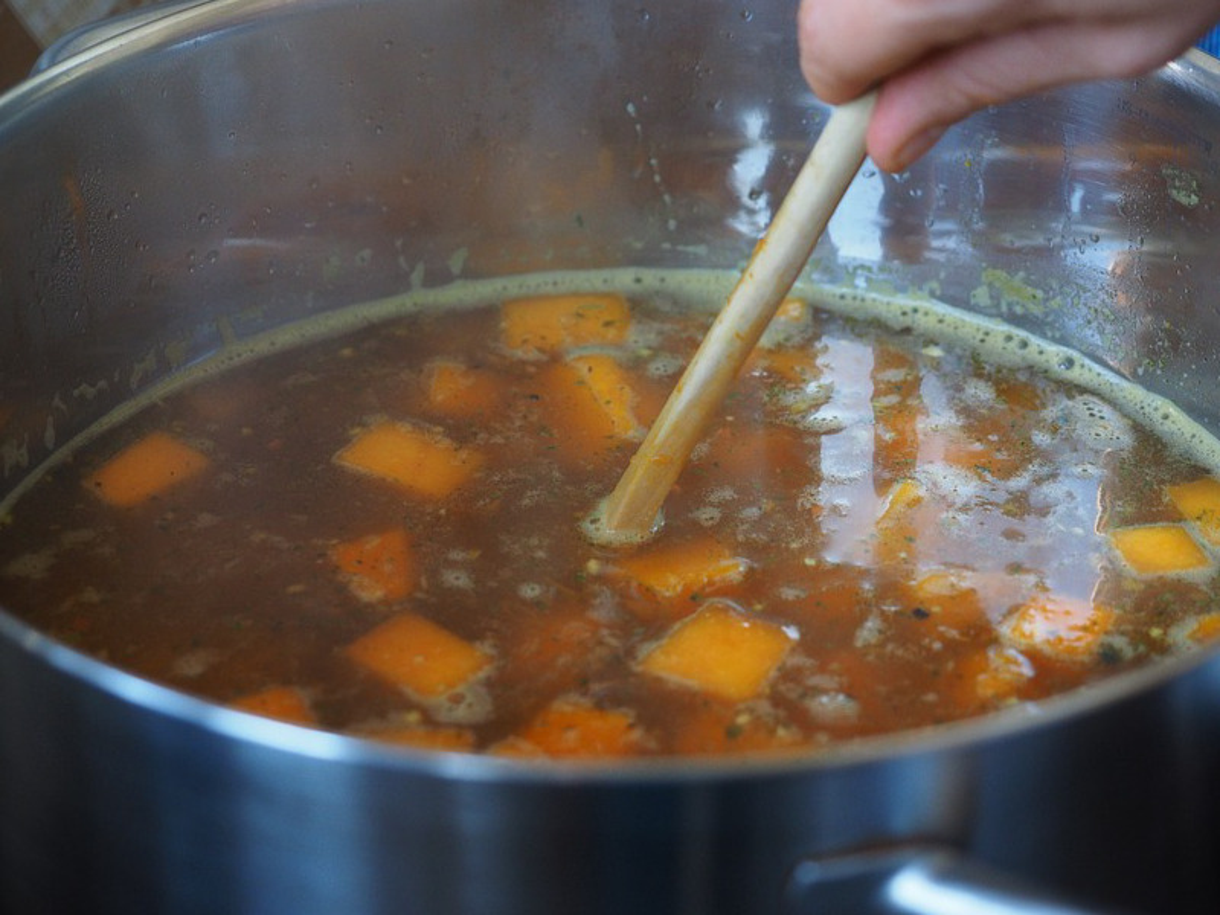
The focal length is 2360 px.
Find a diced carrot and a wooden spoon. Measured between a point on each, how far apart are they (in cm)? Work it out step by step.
Diced carrot: at (720, 653), depth ≈ 52.0 cm
Wooden spoon: at (735, 330), depth ≈ 51.8 cm
Offset across the image ≈ 7.1 cm
Depth offset = 52.0 - 51.8 = 0.2 cm
Distance = sqrt(offset across the image^2 + depth offset^2) = sqrt(7.1^2 + 0.2^2) = 7.1 cm
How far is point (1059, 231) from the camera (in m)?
0.645
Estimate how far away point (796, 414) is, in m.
0.606
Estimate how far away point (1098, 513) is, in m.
0.576
